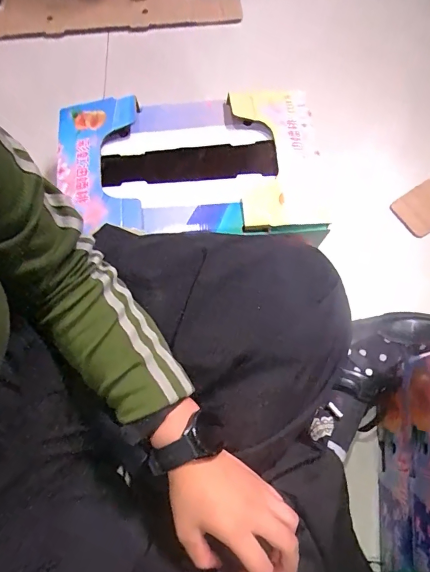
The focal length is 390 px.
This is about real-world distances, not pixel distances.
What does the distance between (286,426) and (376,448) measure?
0.22 meters

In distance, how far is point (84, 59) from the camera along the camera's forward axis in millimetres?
790

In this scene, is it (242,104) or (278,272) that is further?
(242,104)

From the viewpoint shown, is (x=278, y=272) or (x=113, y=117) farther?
(x=113, y=117)

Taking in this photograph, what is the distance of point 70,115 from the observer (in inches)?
24.30

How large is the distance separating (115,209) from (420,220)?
1.645 ft

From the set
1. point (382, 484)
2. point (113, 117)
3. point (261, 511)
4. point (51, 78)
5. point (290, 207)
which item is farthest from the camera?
point (51, 78)

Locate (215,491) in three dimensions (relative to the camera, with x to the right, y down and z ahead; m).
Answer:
(0.001, 0.194, 0.367)

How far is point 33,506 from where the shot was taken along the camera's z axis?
0.37 m

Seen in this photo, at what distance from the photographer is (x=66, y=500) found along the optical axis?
1.244ft

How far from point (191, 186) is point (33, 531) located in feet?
1.50

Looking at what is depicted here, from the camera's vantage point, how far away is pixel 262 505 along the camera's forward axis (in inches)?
14.78

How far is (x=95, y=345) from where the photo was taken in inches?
14.92

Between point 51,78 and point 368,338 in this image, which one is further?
point 51,78

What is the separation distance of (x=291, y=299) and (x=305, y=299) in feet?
0.05

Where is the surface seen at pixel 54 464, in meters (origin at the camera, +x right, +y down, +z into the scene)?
(-0.158, 0.177, 0.385)

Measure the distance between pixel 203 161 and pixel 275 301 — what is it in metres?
0.28

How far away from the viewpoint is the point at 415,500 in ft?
1.41

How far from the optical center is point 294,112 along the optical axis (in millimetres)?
609

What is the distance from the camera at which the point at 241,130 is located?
24.06 inches

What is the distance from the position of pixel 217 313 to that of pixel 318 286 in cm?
11.6

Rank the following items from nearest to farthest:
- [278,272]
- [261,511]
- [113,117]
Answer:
[261,511]
[278,272]
[113,117]

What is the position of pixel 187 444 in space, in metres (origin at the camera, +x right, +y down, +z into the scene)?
(-0.026, 0.149, 0.368)
